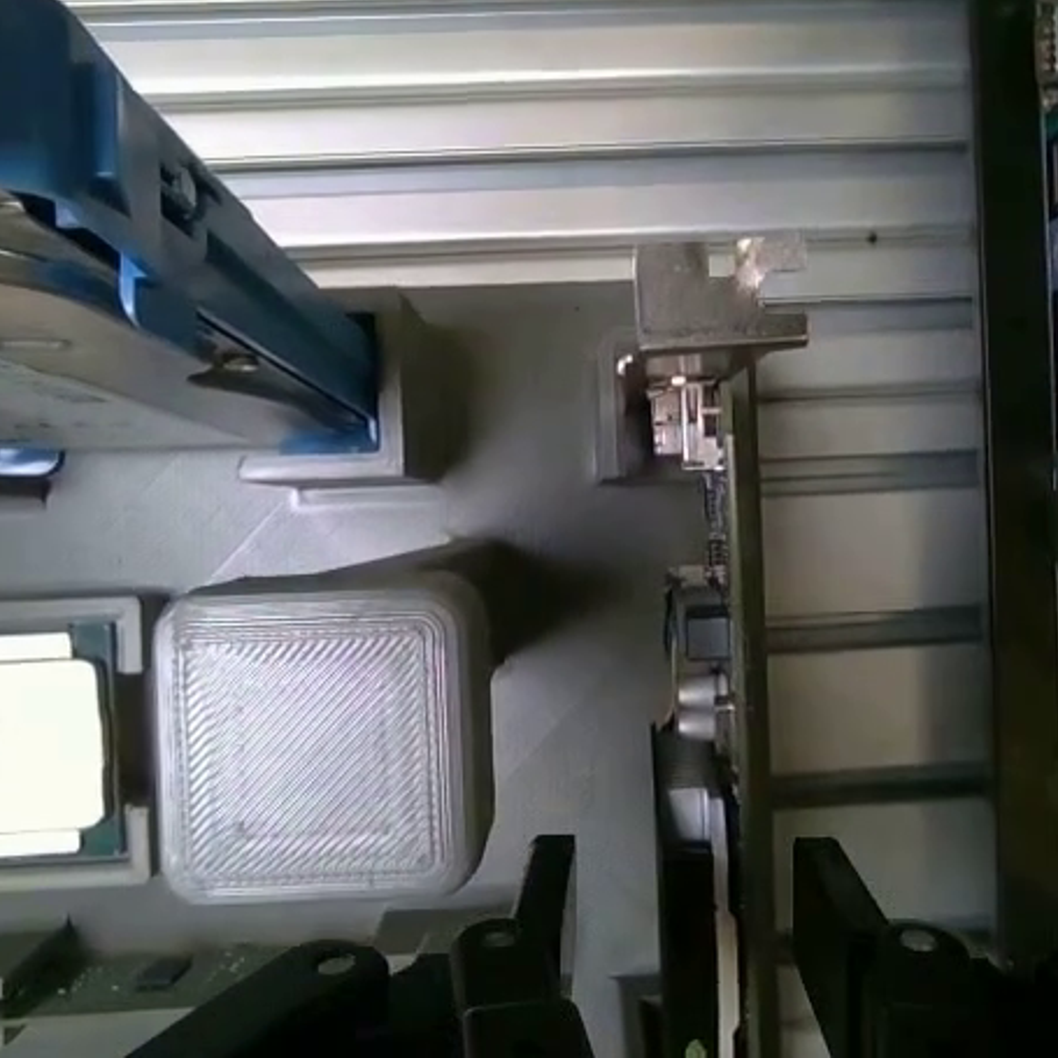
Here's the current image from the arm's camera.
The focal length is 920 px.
Q: width of the ribbed grey block?
(A) 1 centimeter
(B) 3 centimeters
A: B
Q: I need to know which is nearer the camera, the square silver chip or the gpu.
(A) the gpu
(B) the square silver chip
A: A
Q: I want to know how far the ribbed grey block is from the camera.
(A) 5 centimeters
(B) 8 centimeters
A: B
